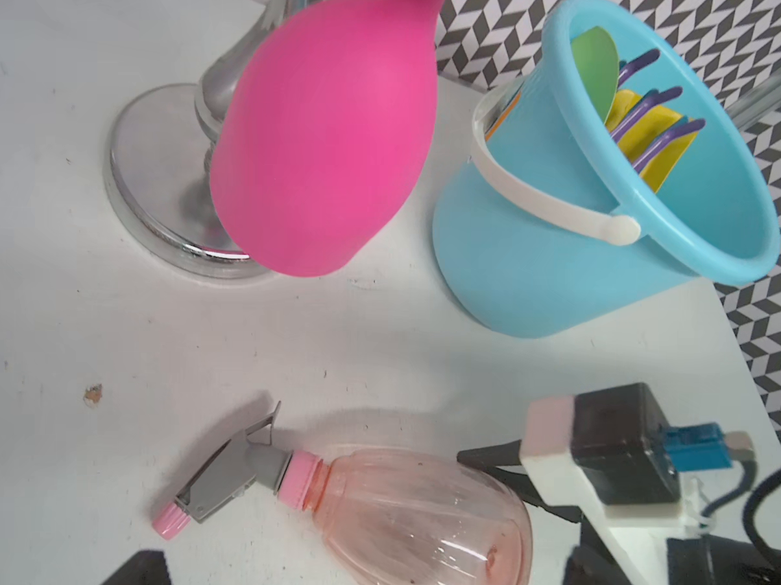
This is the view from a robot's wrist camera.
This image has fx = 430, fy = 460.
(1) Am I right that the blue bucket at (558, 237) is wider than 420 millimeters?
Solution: No.
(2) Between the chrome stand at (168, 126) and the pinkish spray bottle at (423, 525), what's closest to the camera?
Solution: pinkish spray bottle
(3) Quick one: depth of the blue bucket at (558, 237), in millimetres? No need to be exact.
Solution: 288
